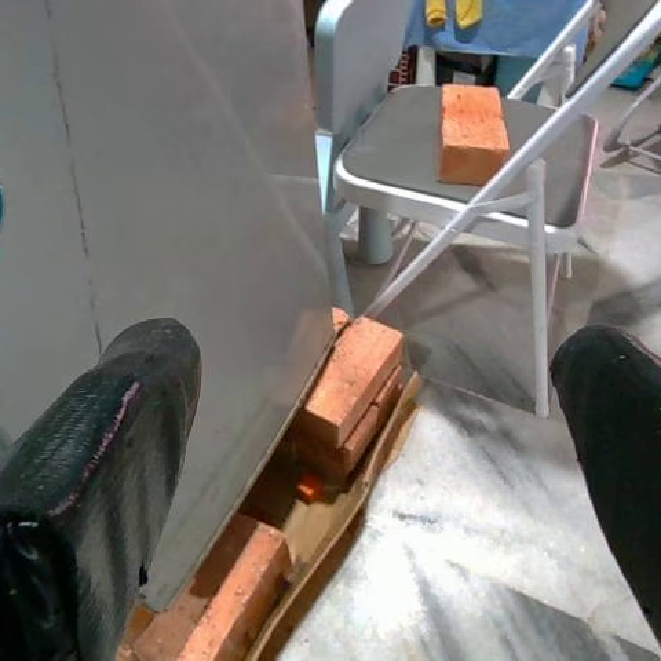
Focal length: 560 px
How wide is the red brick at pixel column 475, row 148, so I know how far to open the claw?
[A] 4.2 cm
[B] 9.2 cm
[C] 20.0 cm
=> B
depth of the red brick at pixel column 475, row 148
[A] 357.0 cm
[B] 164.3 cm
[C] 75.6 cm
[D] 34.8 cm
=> C
